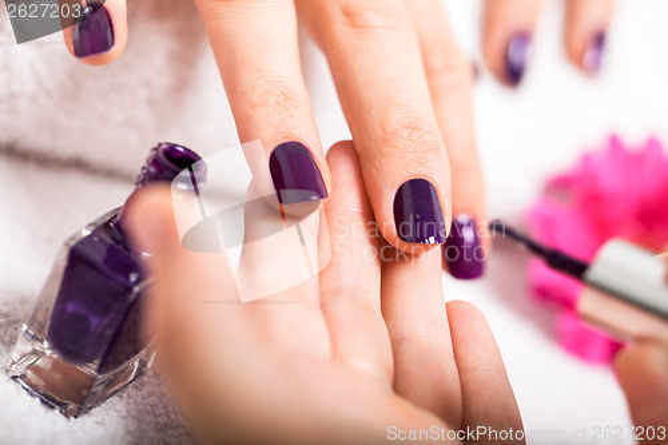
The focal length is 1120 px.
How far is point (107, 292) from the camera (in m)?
0.232
